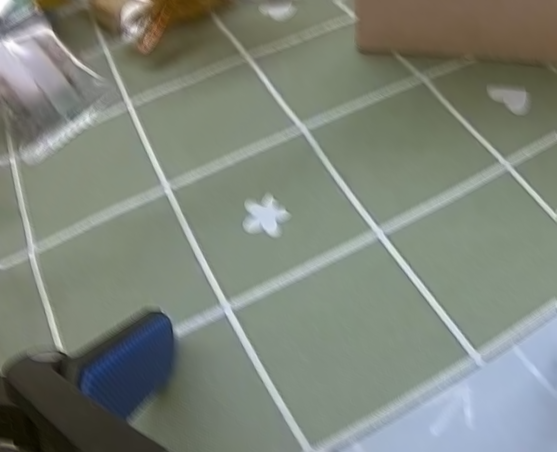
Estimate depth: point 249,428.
approx. 14.7 cm

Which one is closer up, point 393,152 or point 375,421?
point 375,421

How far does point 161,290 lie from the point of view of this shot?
approx. 17.4 cm

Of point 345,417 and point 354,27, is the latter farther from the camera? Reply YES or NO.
YES

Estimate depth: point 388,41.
approx. 22.2 cm

